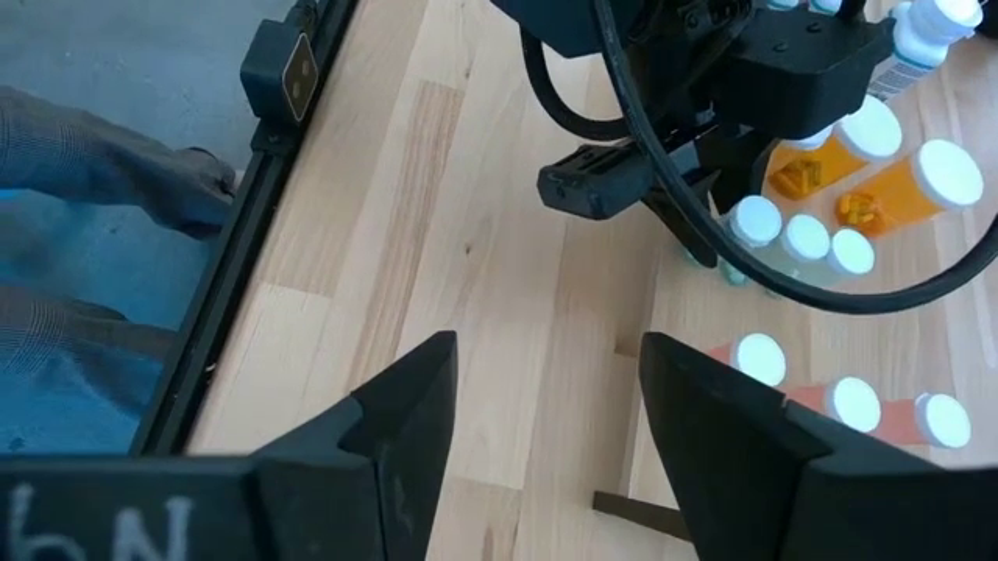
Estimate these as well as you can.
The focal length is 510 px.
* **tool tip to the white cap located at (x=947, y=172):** 34.4 cm.
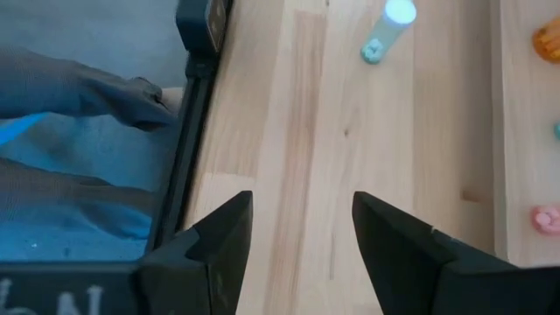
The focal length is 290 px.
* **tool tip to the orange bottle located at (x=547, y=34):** 28.8 cm.
